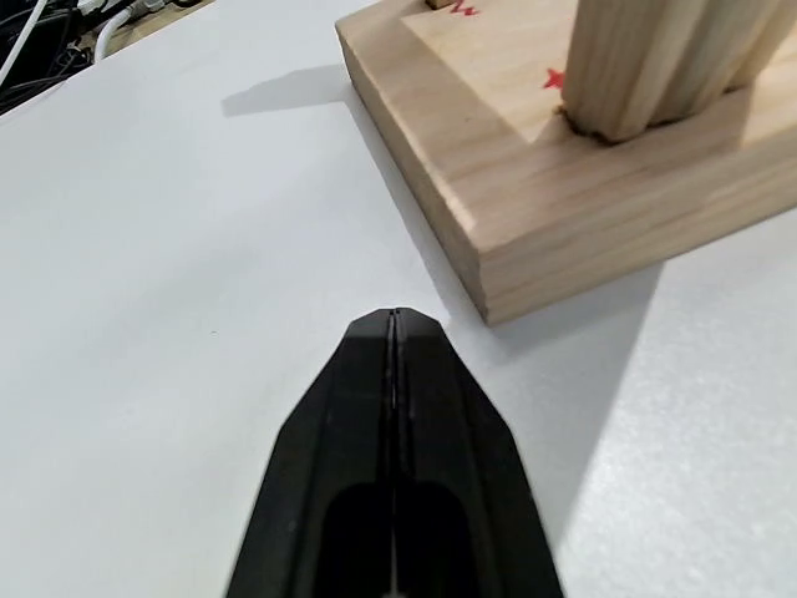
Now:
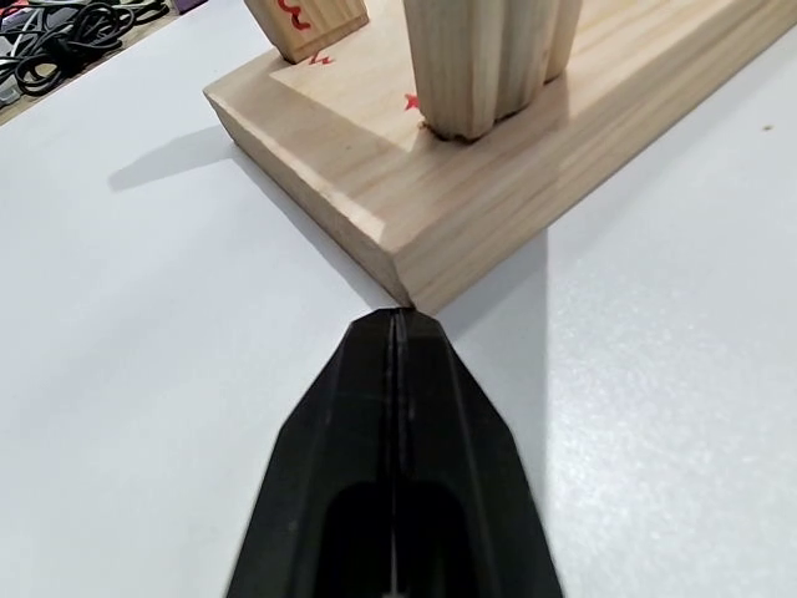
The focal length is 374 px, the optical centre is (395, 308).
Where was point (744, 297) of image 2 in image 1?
out of view
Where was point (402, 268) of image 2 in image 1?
moved
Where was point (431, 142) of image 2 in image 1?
moved
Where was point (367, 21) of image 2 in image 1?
out of view
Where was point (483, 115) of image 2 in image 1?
moved
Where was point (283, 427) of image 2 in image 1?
on the gripper
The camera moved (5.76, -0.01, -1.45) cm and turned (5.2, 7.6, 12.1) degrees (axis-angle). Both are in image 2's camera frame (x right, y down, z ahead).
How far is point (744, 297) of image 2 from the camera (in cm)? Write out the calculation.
In image 1: out of view, so can't triangulate
Depth by eye: about 8.5 cm
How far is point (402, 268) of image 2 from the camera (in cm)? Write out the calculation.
In image 1: it moved, so can't triangulate
Depth by eye: about 8.8 cm
